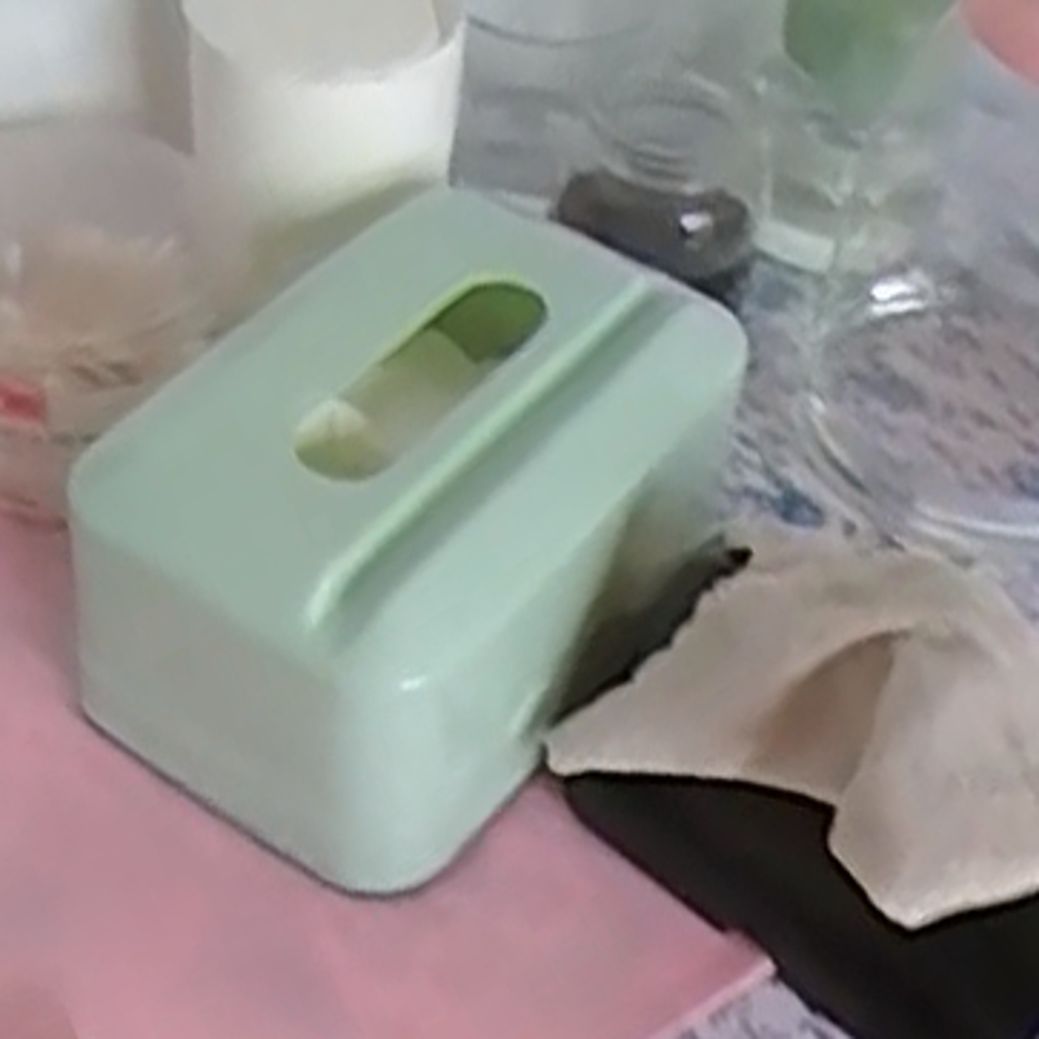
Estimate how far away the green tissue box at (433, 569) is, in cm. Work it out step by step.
Opposite edges: (625, 257), (166, 778)
True span ≈ 19.1 cm
Span in pixels = √((625 - 166)² + (778 - 257)²) = 694 px
Focal length ≈ 1850 px
Distance = focal length × true span / span in pixels = 1850 × 19.1 / 694 = 50.9 cm
